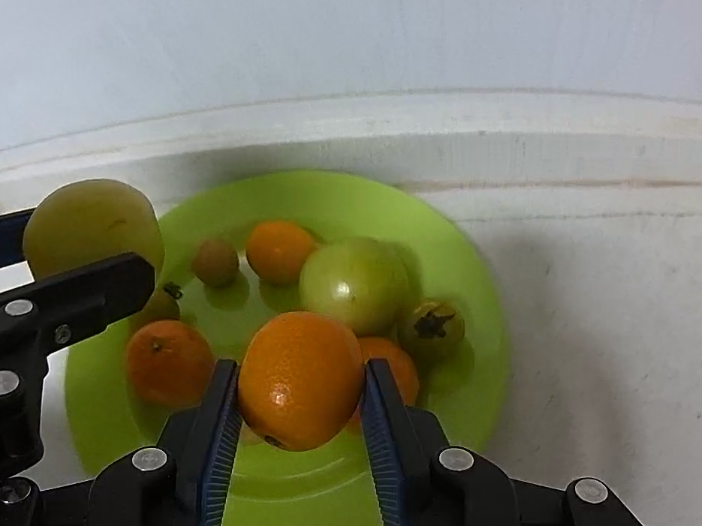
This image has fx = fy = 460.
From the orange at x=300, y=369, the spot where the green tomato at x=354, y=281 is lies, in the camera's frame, 2.2 centimetres to the right, 1.3 centimetres up and 9.1 centimetres forward.
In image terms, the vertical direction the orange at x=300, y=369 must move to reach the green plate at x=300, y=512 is down.
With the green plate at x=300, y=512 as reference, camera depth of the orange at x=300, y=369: closer.
